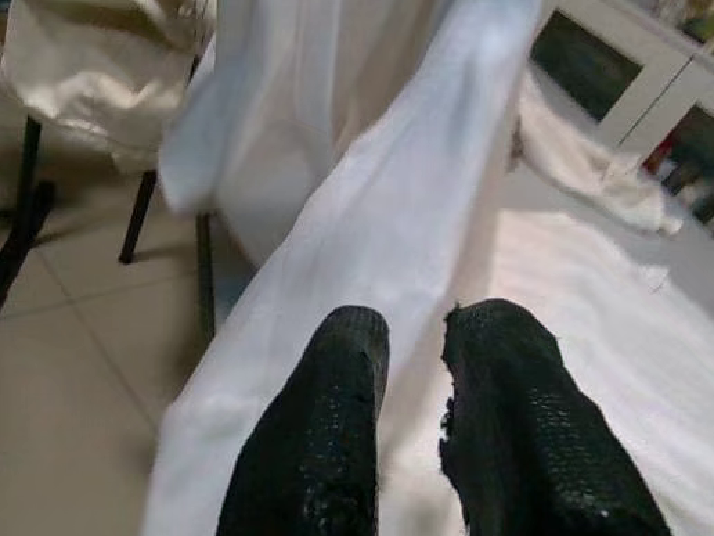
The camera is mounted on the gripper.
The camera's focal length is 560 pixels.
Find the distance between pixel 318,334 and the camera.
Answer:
90 mm.
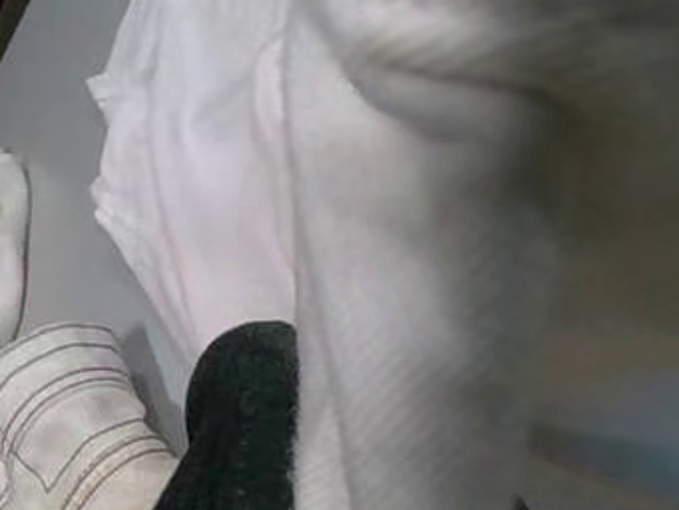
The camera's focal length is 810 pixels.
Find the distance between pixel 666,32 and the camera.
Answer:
71 mm.
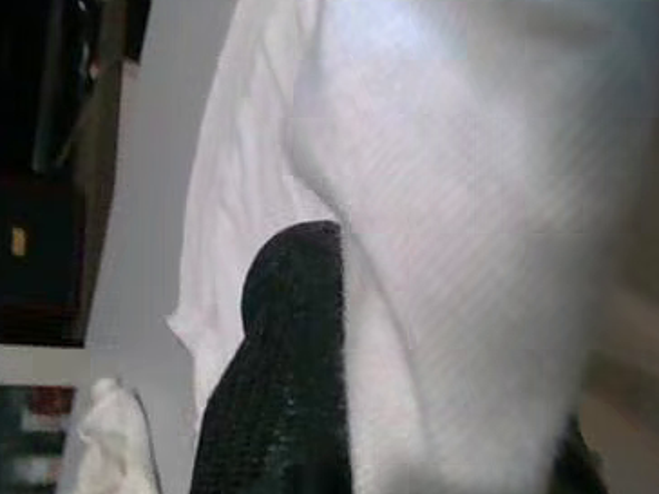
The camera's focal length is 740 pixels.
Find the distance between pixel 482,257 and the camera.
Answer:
68 mm.
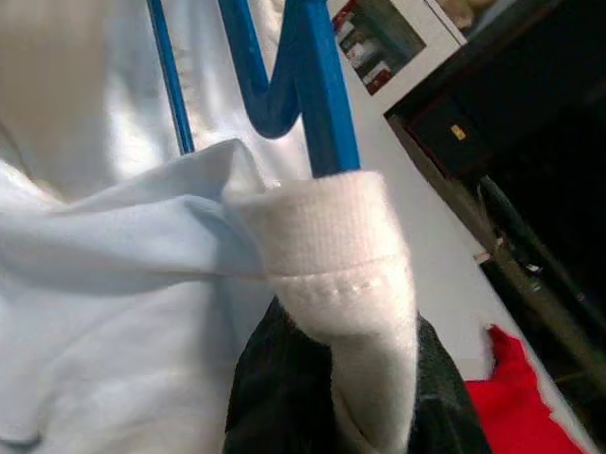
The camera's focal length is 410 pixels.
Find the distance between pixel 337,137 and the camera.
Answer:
63 mm.
